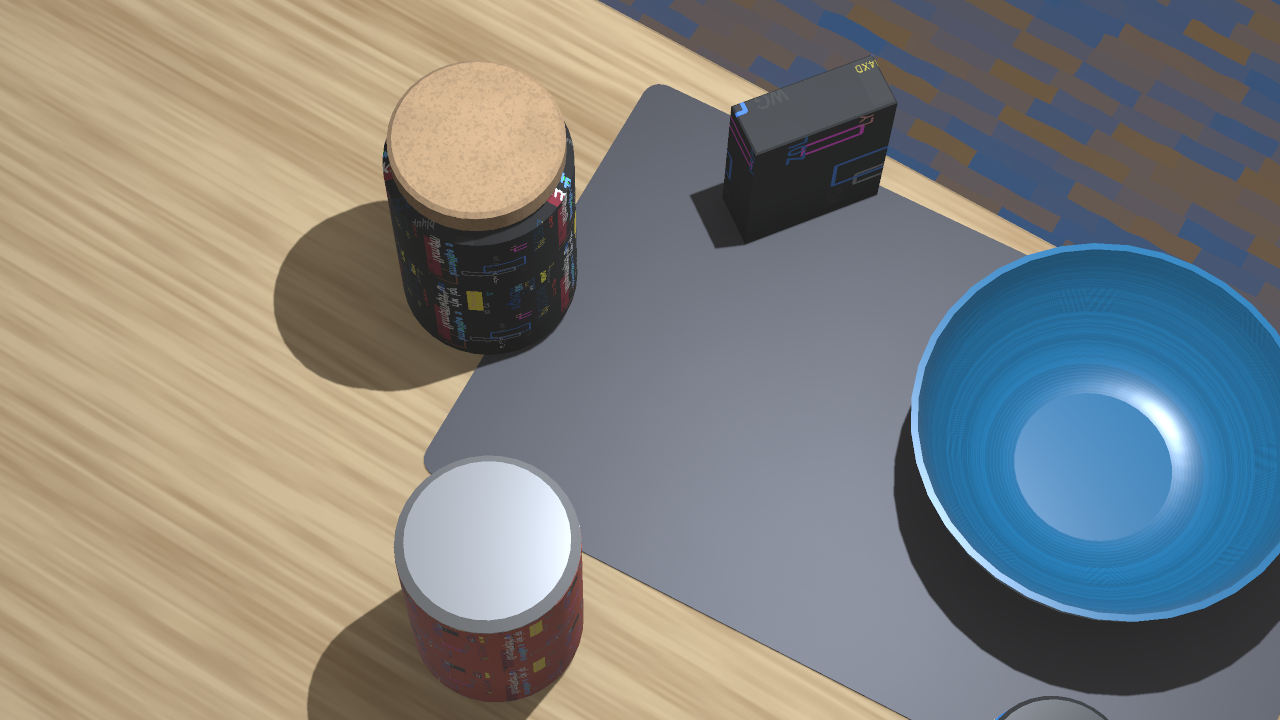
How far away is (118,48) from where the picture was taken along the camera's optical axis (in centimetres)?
118.5

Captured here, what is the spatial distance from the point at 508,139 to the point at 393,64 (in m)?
0.19

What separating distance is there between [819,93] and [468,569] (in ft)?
0.88

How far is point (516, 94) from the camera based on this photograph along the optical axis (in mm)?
1018

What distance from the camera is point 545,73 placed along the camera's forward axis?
1.18m

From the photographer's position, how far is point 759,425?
1113 mm

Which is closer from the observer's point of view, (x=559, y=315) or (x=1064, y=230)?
(x=559, y=315)

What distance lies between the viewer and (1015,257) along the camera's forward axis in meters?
1.15

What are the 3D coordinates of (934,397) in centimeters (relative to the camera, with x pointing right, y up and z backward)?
(12.9, -1.6, -108.3)

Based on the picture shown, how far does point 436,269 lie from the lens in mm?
1045

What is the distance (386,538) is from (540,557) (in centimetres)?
13.9

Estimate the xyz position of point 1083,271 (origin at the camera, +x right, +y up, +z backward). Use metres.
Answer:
(0.197, 0.039, -1.101)

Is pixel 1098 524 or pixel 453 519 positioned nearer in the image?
pixel 453 519

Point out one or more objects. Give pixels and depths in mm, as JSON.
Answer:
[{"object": "jar", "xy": [482, 206], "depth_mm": 998}, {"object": "can", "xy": [492, 577], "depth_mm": 969}]

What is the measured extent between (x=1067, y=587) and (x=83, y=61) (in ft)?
1.71

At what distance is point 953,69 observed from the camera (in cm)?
215.3

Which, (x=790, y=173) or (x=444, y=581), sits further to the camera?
(x=790, y=173)

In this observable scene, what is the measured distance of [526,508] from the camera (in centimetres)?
98.0
